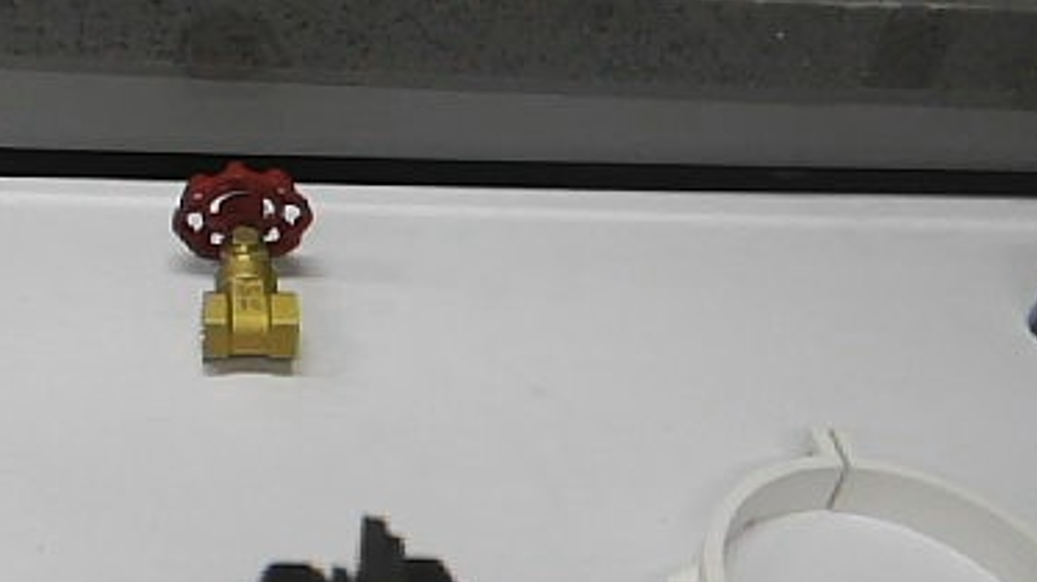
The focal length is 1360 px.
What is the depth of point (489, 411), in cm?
48.6
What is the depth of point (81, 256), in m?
0.532
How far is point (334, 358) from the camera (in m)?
0.500
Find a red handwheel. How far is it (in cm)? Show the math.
Position in the image: (239, 198)
Edges: (174, 214), (307, 203)
Span in the image = sqrt((307 - 174)^2 + (214 - 203)^2) = 133 px
Physical span: about 5.1 cm
Distance = focal length * physical span / span in the image = 1360 * 5.1 / 133 = 52.2 cm
